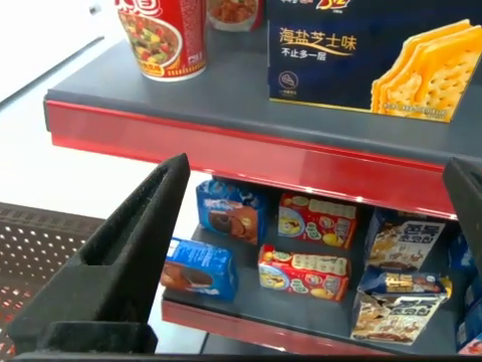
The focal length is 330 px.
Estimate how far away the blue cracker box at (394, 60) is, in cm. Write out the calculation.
Real span ~ 14.9 cm
Opposite edges: (269, 60), (478, 60)
Span in the image = 478 - 269 = 209 px
Depth = focal length * real span / span in the image = 330 * 14.9 / 209 = 23.5 cm
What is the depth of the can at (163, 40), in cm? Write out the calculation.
Real span ~ 6.0 cm
Opposite edges: (129, 40), (204, 40)
Span in the image = 204 - 129 = 75 px
Depth = focal length * real span / span in the image = 330 * 6.0 / 75 = 26.4 cm
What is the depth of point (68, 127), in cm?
28.0
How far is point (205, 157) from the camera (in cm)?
27.0
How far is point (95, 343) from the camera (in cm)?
6.4
